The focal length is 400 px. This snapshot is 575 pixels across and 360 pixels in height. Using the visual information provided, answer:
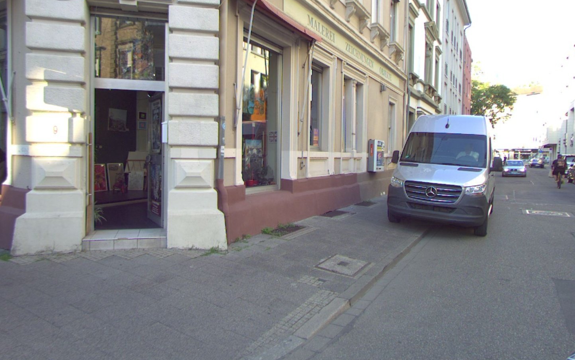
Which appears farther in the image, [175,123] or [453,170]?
[453,170]

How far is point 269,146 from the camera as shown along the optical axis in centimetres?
879

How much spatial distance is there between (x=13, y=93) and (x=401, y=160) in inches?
298

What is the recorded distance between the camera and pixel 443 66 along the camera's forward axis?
26.8 meters

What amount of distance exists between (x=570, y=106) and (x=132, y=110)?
2763 inches

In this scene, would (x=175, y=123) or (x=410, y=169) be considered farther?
(x=410, y=169)

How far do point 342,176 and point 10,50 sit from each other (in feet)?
26.3

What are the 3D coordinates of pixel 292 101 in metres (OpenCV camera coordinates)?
(0.11, -1.60, 8.40)

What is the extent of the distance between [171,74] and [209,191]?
5.75 feet

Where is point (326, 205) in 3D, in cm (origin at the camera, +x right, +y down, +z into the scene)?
(94, 60, 973)

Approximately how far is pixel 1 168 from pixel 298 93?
5630mm

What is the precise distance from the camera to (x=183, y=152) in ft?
19.0

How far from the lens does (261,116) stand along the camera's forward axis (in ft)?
27.8

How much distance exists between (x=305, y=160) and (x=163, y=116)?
3767 mm

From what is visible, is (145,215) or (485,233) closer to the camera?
(145,215)

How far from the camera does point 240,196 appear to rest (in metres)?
6.72

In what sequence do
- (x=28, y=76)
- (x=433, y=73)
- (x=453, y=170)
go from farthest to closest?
(x=433, y=73), (x=453, y=170), (x=28, y=76)

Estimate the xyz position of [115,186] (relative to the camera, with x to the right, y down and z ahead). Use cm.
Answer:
(-483, 18, 1085)

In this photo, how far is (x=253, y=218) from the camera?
690 cm

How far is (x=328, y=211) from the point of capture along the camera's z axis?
9671mm

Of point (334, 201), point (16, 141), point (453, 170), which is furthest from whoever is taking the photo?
point (334, 201)

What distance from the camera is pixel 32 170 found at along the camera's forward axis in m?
5.26

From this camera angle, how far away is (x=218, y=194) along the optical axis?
20.3 feet
